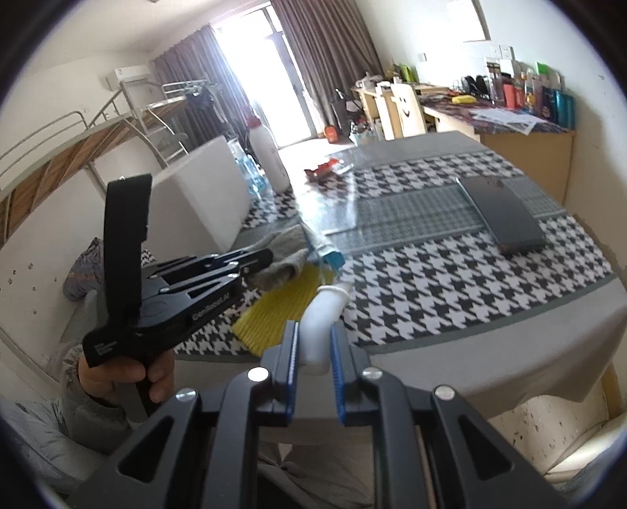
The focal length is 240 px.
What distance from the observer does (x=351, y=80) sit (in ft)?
9.04

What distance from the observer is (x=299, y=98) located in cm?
310.0

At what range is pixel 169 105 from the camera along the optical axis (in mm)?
1914

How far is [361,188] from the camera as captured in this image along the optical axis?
384 millimetres

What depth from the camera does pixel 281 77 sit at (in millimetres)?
2855

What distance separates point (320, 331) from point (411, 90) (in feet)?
3.59

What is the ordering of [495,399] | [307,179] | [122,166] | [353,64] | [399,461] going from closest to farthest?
[399,461] → [495,399] → [307,179] → [122,166] → [353,64]

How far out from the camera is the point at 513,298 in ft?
0.54

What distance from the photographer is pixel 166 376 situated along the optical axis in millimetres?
147

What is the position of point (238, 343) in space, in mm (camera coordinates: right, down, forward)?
(-81, 81, 239)

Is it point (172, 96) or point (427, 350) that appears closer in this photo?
point (427, 350)

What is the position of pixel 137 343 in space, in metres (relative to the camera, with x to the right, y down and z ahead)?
(-0.103, 0.044, 0.107)

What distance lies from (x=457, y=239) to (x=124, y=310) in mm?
309

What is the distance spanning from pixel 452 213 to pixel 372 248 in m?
0.12

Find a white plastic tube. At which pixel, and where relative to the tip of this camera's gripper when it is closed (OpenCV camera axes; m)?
(323, 317), offset (0.004, -0.009, -0.001)

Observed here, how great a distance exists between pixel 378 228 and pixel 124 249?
0.27m

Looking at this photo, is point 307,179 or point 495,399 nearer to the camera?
point 495,399

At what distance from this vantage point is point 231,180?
15.77 inches
